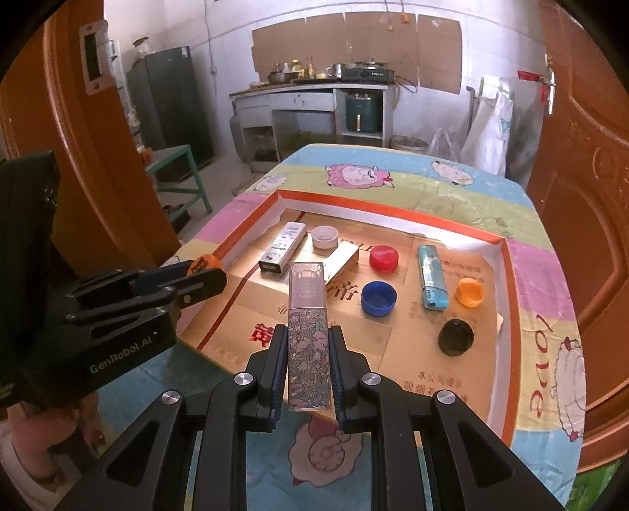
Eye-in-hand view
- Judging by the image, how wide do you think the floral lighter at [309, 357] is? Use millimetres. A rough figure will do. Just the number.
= 18
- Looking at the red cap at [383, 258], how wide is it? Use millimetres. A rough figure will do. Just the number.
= 29
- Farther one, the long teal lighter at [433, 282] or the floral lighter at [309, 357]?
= long teal lighter
